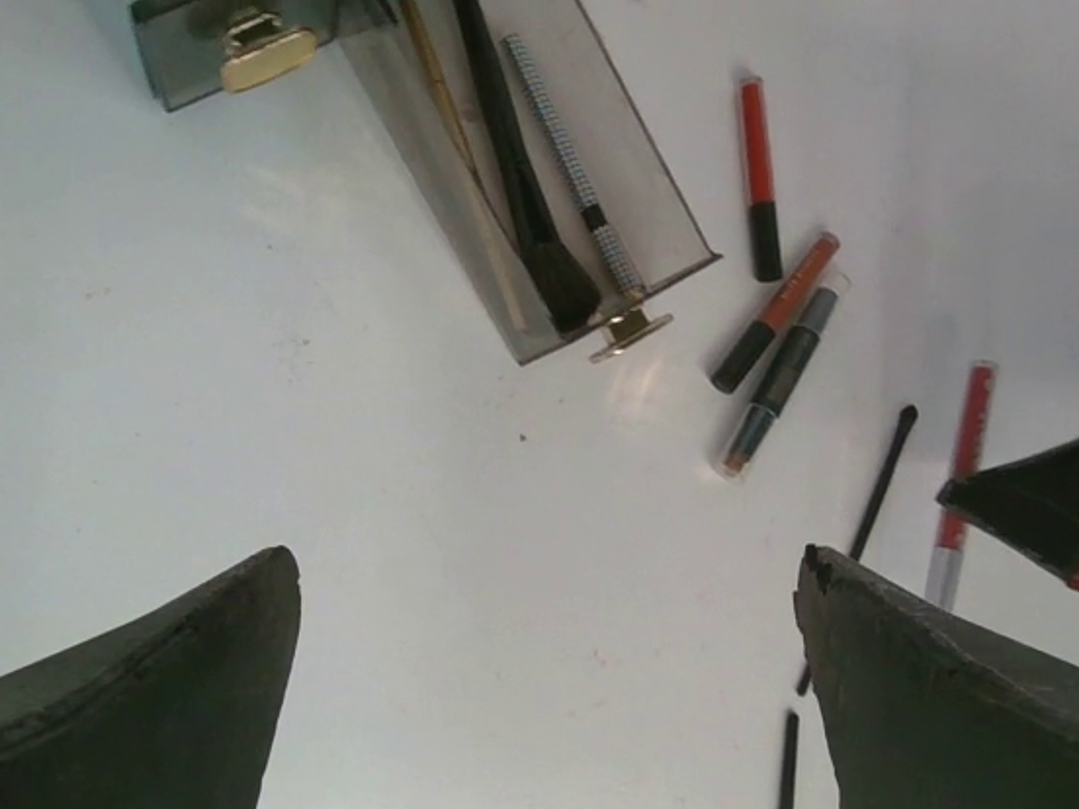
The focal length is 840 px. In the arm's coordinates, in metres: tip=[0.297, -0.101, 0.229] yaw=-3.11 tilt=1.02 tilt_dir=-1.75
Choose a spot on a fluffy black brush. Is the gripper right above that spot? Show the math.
Fluffy black brush: pixel (571, 296)
Spot straight below the gripper: (384, 561)
Offset right in the picture ≈ 0.080 m
Offset up in the picture ≈ 0.119 m
Picture right, in the arm's axes = (cos(yaw), sin(yaw)) = (cos(-3.11), sin(-3.11)) = (-1.000, -0.032)
Picture up, in the arm's axes = (-sin(yaw), cos(yaw)) = (0.032, -1.000)
Move = offset right × picture right + offset up × picture up = 0.080 × (-1.000, -0.032) + 0.119 × (0.032, -1.000) = (-0.076, -0.122) m
New position = tip + move = (0.297, -0.101) + (-0.076, -0.122) = (0.221, -0.223) m
Length of the move = √((-0.076)² + (-0.122)²) = 0.144 m
Lined up (within 0.02 m)? 0.144 ≥ 0.02, so no
